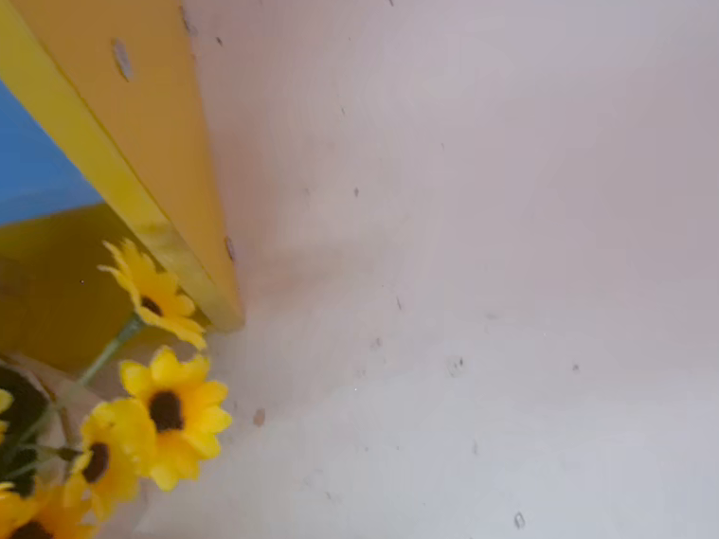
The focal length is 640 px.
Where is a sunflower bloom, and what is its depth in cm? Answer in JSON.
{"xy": [182, 401], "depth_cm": 19.3}
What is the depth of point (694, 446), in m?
0.308
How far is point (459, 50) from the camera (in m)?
0.354
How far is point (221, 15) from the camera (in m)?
0.352
